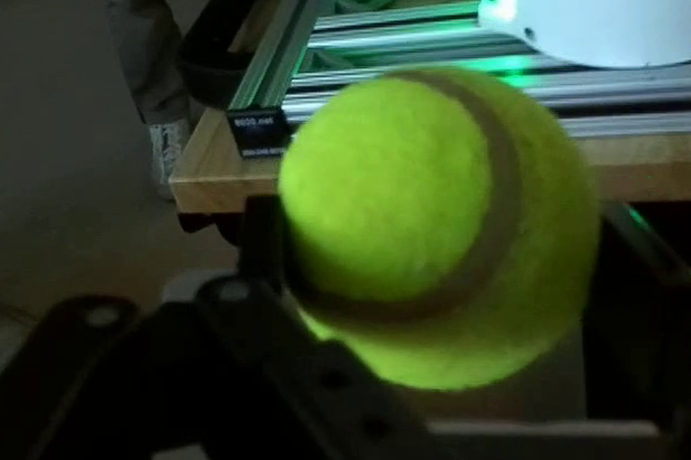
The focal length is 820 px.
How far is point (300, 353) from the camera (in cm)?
10.0
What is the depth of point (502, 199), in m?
0.141
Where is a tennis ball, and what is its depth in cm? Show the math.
Position in the image: (438, 191)
Opposite edges: (421, 70), (465, 388)
Size in pixels = √((465 − 421)² + (388 − 70)²) = 321 px
Actual size ≈ 6.0 cm
Distance = focal length × actual size ÷ size in pixels = 820 × 6.0 ÷ 321 = 15.3 cm
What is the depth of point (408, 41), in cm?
55.6
